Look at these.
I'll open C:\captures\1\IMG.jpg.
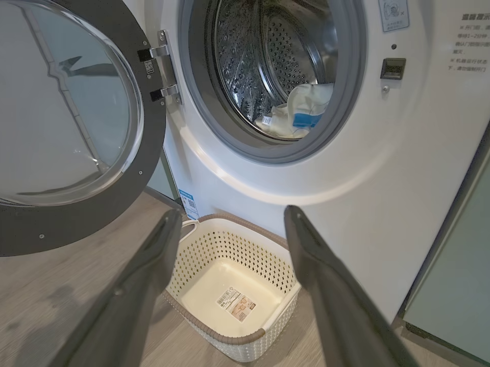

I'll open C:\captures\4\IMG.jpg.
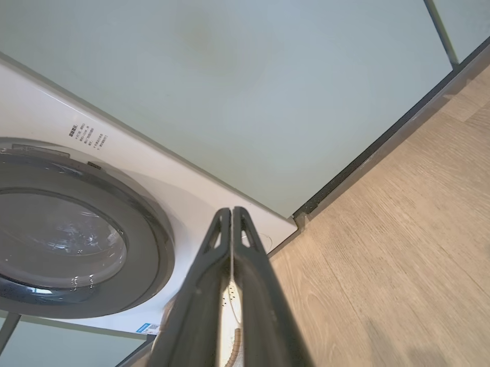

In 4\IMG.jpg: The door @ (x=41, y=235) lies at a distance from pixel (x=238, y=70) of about 46.9 cm.
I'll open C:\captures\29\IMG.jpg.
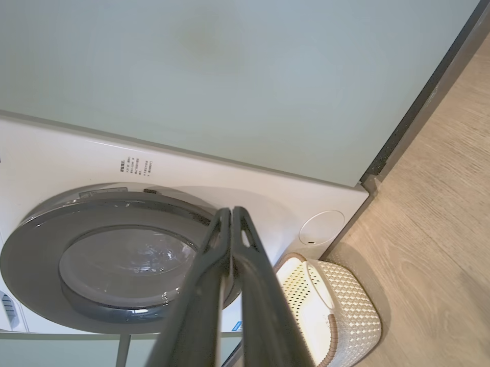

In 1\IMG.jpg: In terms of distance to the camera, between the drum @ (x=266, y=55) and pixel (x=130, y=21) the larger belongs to the drum @ (x=266, y=55).
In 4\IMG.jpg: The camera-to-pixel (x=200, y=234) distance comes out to 52.4 cm.
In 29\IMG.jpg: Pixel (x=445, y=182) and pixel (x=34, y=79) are 63.0 cm apart.
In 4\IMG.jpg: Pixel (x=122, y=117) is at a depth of 34.0 cm.
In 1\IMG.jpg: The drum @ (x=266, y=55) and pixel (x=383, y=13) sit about 43.3 cm from each other.
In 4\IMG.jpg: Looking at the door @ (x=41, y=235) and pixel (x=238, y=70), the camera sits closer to pixel (x=238, y=70).
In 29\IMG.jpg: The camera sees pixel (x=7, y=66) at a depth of 26.2 cm.
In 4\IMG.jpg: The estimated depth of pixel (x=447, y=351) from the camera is 33.7 cm.
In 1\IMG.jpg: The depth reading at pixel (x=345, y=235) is 40.8 cm.
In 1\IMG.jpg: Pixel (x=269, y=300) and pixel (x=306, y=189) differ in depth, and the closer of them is pixel (x=306, y=189).
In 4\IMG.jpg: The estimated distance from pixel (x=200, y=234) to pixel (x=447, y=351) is 43.7 cm.
